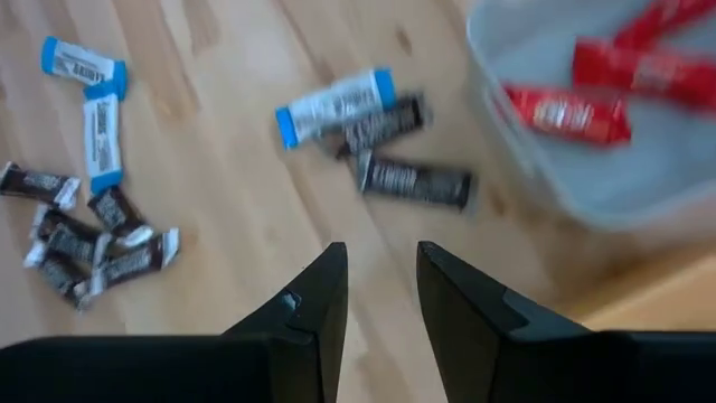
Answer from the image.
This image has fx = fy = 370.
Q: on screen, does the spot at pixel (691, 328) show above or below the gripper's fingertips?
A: Below
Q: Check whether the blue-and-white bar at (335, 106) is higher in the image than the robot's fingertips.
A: Yep
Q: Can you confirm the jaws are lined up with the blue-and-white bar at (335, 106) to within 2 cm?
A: Nope
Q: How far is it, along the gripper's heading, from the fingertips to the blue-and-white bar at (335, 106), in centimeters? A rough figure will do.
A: Approx. 19 cm
